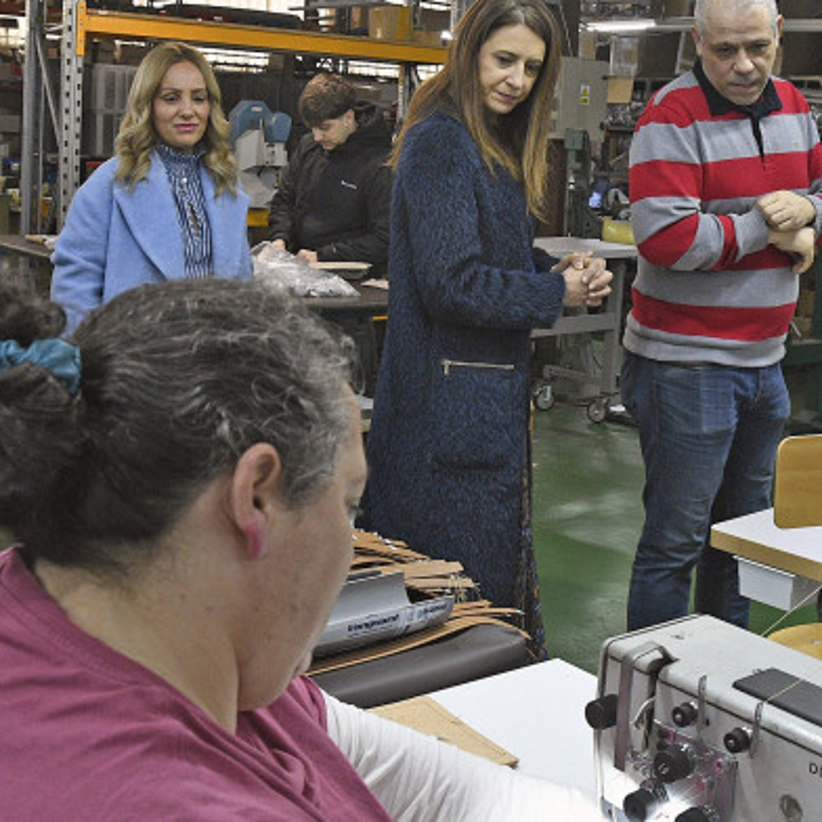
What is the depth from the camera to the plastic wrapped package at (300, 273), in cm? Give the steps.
Edge pixels: (253, 248), (354, 296)
True span parallel to the image plane: about 35.6 cm
Span in pixels = sqrt((354 - 253)^2 + (296 - 248)^2) = 112 px
Focal length: about 1230 px
Depth = focal length * true span / span in pixels = 1230 * 35.6 / 112 = 391.0 cm
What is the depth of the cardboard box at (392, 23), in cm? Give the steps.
Edge pixels: (368, 23), (412, 23)
True span parallel to the image plane: about 23.2 cm
Span in pixels = 412 - 368 = 44 px
Depth = focal length * true span / span in pixels = 1230 * 23.2 / 44 = 648.5 cm
